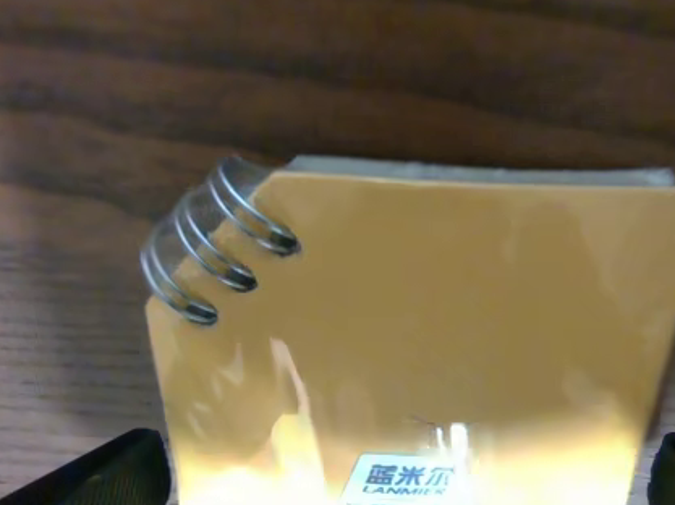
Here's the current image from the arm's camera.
- If I crop a thin strip at a time from the left side, which of the silver coil at (x=216, y=203) or the white label at (x=407, y=500) stays in the picture longer?
- The white label
- Would a robot be mistaken if it reported that the silver coil at (x=216, y=203) appears right of the white label at (x=407, y=500) in the camera image?
- Yes
